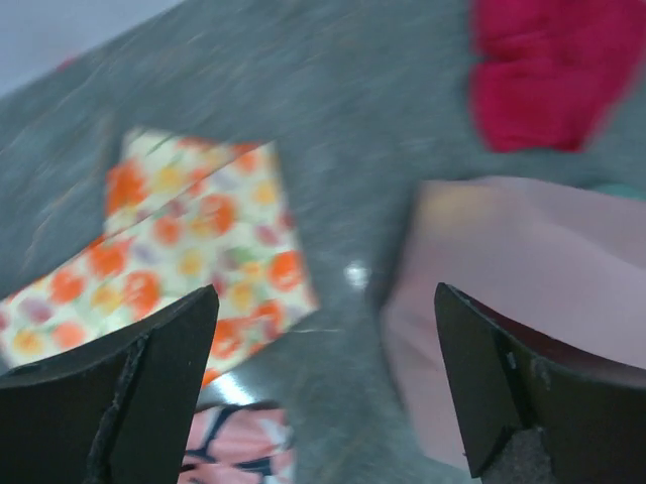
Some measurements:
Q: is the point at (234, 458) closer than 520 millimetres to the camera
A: yes
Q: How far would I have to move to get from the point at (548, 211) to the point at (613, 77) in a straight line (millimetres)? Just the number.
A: 349
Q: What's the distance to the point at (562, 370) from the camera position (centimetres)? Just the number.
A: 7.5
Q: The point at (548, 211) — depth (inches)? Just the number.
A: 15.3
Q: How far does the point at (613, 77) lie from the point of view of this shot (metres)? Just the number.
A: 0.577
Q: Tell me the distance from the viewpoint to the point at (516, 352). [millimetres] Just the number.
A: 87
